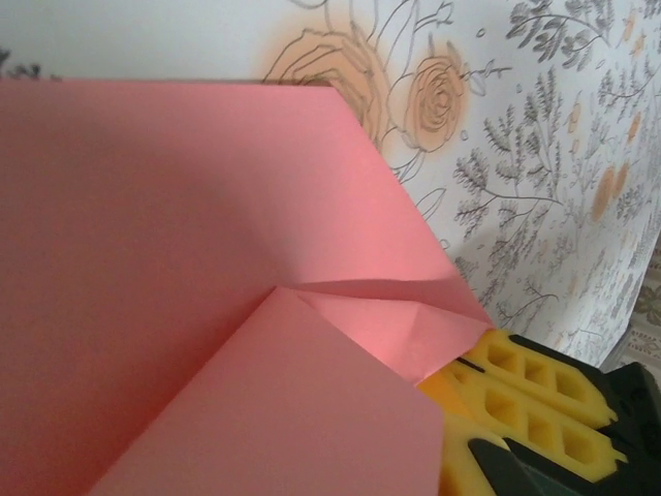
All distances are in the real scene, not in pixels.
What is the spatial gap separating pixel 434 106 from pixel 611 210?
26.7cm

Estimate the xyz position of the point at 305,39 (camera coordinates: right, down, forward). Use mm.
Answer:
(-6, -41, 79)

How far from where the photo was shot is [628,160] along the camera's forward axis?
0.978 ft

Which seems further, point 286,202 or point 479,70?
point 479,70

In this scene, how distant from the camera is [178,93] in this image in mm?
66

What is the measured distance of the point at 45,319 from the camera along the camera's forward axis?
61mm

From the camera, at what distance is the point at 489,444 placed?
61 mm

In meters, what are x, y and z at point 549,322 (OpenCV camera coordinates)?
(0.148, 0.051, 0.273)

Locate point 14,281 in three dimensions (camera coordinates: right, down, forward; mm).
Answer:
(-46, 5, 57)

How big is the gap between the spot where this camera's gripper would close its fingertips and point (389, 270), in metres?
0.04

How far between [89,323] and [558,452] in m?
0.12

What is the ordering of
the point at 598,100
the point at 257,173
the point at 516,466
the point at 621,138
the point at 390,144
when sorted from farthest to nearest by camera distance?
1. the point at 621,138
2. the point at 598,100
3. the point at 390,144
4. the point at 257,173
5. the point at 516,466

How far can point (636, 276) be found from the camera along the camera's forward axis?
50.7cm

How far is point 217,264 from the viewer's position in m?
0.08

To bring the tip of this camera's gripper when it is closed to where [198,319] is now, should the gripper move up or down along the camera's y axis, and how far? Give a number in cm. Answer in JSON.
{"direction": "up", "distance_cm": 2.0}

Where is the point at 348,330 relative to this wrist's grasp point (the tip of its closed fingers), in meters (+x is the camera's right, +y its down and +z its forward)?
(0.002, -0.013, 0.010)

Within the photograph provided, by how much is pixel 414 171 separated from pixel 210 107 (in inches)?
2.56

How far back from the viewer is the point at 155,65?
6.2cm

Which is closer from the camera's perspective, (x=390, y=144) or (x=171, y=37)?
(x=171, y=37)

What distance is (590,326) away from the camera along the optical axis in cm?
37.9

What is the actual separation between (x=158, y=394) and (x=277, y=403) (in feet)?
0.10

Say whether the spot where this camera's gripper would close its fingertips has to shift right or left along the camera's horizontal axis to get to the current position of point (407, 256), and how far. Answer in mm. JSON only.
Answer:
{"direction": "right", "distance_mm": 19}

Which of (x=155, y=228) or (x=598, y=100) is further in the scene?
(x=598, y=100)

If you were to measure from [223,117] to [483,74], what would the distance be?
9.4 cm

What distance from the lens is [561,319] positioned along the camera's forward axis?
0.29m

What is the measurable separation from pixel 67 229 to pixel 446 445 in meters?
0.07

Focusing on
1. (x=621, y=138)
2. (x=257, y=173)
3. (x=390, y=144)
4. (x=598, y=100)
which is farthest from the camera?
(x=621, y=138)
